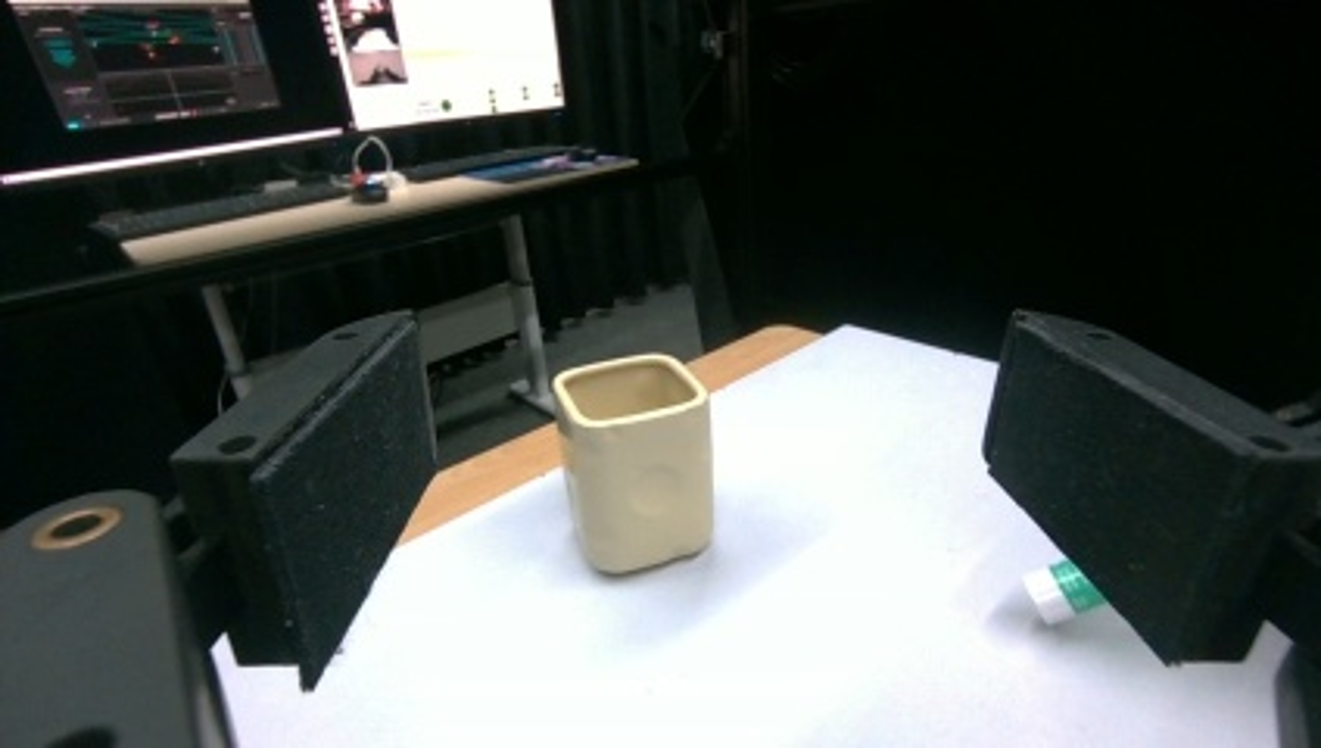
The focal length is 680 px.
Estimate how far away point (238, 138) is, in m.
1.389
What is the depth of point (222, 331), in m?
1.455
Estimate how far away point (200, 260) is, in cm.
95.8
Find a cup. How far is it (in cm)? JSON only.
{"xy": [637, 465], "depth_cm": 37.4}
